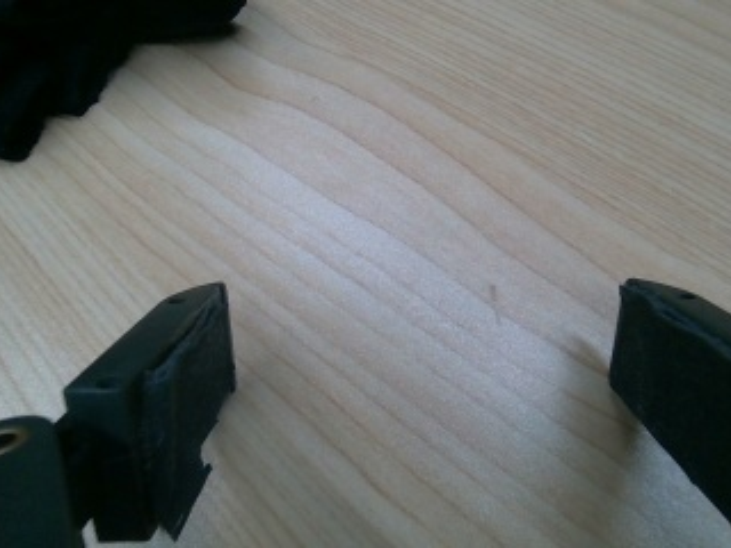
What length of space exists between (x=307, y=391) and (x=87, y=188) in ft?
0.262

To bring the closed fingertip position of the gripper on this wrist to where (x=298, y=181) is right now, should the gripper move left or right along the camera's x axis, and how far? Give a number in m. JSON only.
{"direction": "left", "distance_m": 0.029}

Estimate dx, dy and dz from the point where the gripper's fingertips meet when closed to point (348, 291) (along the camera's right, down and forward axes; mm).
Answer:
(-16, -3, 1)

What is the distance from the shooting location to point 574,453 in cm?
9.5

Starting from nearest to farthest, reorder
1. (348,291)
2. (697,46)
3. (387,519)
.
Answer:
(387,519) < (348,291) < (697,46)

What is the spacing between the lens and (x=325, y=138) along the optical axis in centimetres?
13.6

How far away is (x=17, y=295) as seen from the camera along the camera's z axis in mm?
114

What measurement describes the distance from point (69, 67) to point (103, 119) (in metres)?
0.017

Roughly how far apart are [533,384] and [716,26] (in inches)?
5.56

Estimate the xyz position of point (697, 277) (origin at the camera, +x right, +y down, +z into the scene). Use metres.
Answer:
(0.077, 0.001, 0.113)

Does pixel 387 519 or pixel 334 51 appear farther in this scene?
pixel 334 51

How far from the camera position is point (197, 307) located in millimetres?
80

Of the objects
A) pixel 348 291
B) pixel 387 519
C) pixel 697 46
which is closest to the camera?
pixel 387 519

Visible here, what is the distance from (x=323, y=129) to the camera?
0.137 m

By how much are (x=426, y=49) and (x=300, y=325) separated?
0.098 m

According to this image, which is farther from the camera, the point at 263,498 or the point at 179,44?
the point at 179,44

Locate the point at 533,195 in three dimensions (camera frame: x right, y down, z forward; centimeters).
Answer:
(4.3, -2.0, 12.5)

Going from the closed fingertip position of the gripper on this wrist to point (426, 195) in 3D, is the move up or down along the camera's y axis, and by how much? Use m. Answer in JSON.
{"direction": "up", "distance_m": 0.026}

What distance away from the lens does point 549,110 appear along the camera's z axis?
5.50 inches

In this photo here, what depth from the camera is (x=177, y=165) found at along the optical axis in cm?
13.2

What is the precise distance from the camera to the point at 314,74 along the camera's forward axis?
5.84 inches

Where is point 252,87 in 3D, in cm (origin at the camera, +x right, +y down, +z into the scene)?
(-3.3, -5.5, 14.6)

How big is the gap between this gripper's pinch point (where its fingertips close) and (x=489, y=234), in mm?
26

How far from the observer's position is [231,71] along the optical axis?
149 mm

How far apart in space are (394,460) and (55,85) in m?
0.134

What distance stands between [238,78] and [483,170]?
3.04 inches

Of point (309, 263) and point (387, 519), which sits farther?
point (309, 263)
